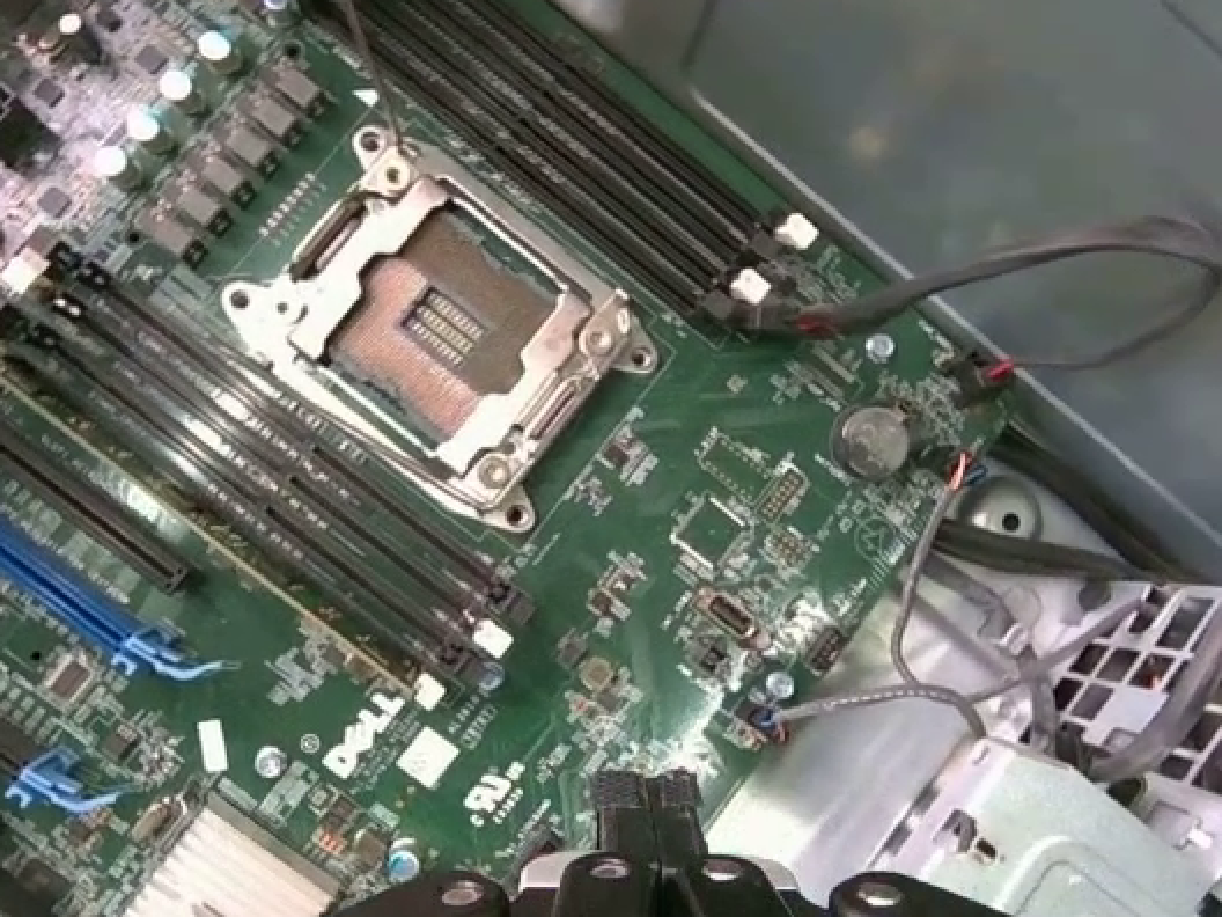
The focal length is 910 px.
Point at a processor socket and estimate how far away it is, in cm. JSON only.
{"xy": [429, 318], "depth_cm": 24.9}
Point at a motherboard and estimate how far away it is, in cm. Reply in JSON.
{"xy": [336, 487], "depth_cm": 24.6}
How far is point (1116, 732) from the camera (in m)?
0.243
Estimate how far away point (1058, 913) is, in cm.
18.1
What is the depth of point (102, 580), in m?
0.240
